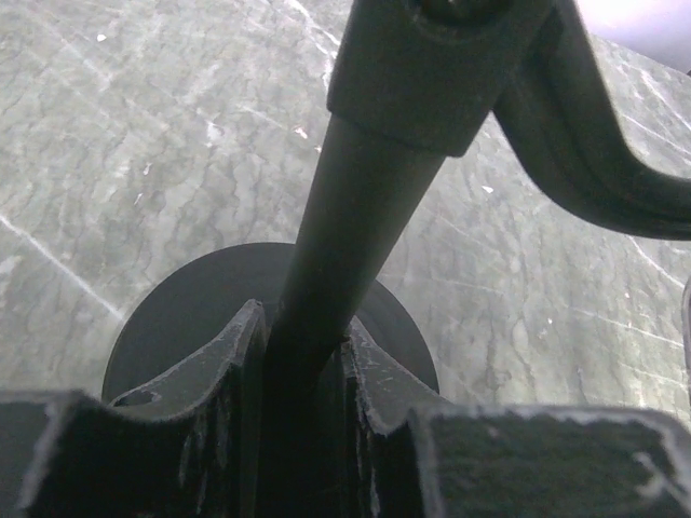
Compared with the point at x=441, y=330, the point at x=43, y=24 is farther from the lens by 3 centimeters.
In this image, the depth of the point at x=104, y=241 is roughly 18 centimeters.
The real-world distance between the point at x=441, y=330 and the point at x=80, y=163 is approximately 17 centimeters.
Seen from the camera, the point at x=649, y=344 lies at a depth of 23 centimeters.
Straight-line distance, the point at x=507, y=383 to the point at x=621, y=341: 7 centimeters.
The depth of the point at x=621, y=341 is 22 centimeters.
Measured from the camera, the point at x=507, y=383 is 19 centimeters away.
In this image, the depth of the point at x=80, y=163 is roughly 19 centimeters.
